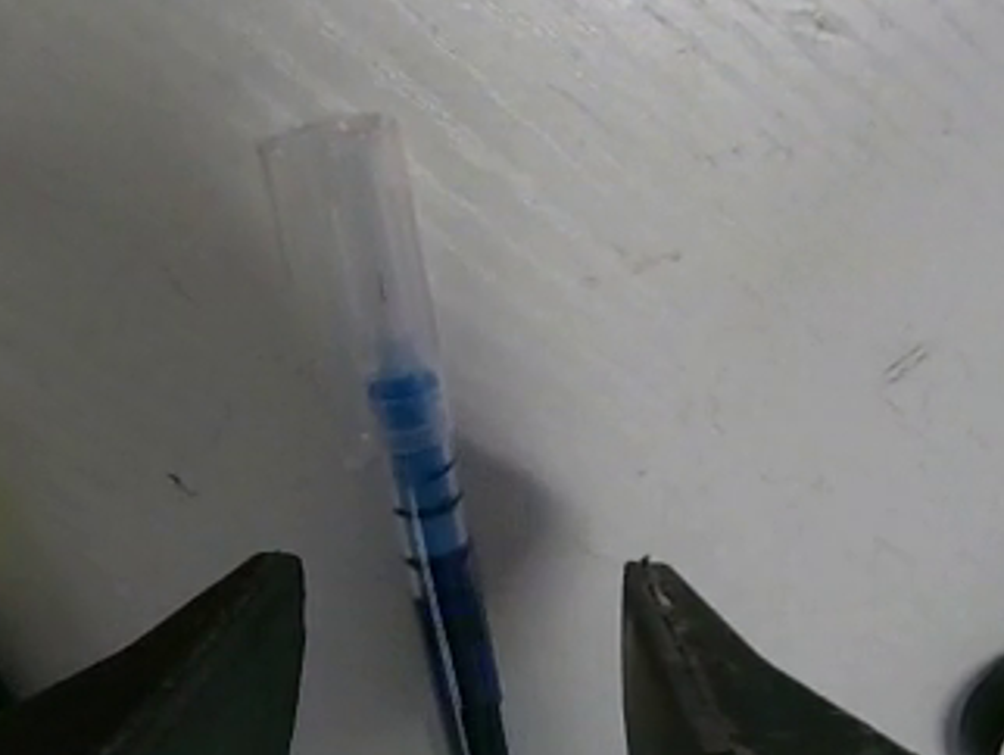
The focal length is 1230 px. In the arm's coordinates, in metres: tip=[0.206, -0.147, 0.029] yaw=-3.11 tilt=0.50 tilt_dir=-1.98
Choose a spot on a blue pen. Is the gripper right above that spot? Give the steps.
Blue pen: at (341, 185)
Spot straight below the gripper: (435, 525)
Error right in the picture ≈ -0.009 m
Error up in the picture ≈ 0.045 m
Picture right, in the arm's axes = (cos(yaw), sin(yaw)) = (cos(-3.11), sin(-3.11)) = (-1.000, -0.032)
Picture up, in the arm's axes = (-sin(yaw), cos(yaw)) = (0.032, -1.000)
Move = error right × picture right + error up × picture up = -0.009 × (-1.000, -0.032) + 0.045 × (0.032, -1.000) = (0.010, -0.045) m
New position = tip + move = (0.206, -0.147) + (0.010, -0.045) = (0.216, -0.192) m
Length of the move = √(0.010² + (-0.045)²) = 0.046 m
Lined up (within 0.02 m)? 0.046 ≥ 0.02, so no
